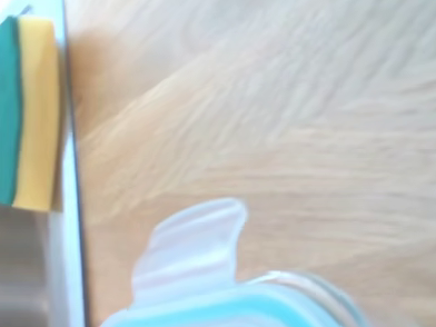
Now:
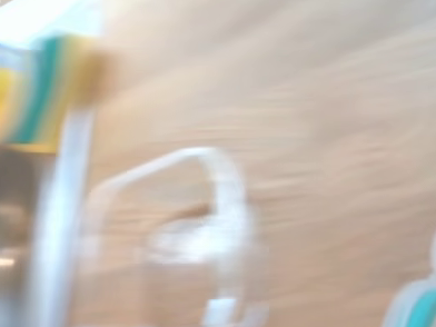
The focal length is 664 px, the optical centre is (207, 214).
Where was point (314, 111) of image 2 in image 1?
out of view
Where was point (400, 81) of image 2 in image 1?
out of view
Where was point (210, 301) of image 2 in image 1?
out of view
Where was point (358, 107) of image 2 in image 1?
out of view
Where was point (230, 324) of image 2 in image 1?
out of view
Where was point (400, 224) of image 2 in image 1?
out of view
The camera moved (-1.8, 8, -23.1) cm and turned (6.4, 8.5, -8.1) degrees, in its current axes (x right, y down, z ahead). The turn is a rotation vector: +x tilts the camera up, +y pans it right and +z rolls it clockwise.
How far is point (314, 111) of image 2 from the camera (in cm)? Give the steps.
In image 1: out of view, so can't triangulate
Depth ≈ 42.6 cm
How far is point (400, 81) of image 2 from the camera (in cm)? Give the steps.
In image 1: out of view, so can't triangulate
Depth ≈ 38.9 cm
